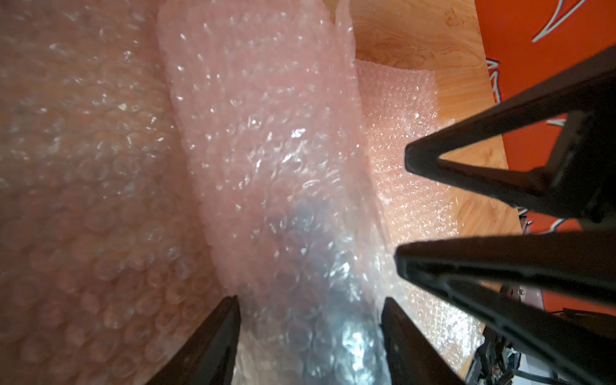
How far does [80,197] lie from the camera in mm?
85

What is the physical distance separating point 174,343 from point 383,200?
172 mm

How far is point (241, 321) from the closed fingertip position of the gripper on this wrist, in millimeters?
35

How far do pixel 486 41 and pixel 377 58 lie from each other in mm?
492

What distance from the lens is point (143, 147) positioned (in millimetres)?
98

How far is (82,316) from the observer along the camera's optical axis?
83mm

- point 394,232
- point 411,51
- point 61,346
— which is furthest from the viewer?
point 411,51

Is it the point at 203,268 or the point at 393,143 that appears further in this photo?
the point at 393,143

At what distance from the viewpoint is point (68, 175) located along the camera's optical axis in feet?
0.27

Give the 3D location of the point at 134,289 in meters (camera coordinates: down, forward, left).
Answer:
(0.041, 0.092, 0.076)

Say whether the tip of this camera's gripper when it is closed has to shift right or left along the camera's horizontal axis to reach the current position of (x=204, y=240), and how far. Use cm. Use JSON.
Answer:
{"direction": "left", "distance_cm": 5.5}

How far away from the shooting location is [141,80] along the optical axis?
0.328 feet

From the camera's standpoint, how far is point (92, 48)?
9.1 cm

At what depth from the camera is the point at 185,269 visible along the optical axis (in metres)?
0.10

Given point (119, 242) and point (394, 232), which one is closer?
point (119, 242)

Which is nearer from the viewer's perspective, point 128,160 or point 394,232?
point 128,160

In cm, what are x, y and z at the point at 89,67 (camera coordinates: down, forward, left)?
(-4.7, 9.0, 9.3)

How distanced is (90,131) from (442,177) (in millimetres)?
164

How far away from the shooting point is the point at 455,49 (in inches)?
13.73

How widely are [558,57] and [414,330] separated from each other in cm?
65.2

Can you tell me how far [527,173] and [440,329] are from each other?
199mm

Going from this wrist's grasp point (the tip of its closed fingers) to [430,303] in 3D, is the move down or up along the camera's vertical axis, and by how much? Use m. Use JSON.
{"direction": "down", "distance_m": 0.063}

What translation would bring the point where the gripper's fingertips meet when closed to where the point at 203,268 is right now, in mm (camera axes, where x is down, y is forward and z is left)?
(-12, 13, 55)

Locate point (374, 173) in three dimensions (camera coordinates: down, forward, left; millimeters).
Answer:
(-11, 195, -57)

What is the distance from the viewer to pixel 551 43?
1.423ft

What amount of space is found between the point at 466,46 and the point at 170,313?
1.731 feet

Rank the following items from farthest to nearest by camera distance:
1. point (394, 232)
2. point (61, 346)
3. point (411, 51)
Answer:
point (411, 51) → point (394, 232) → point (61, 346)
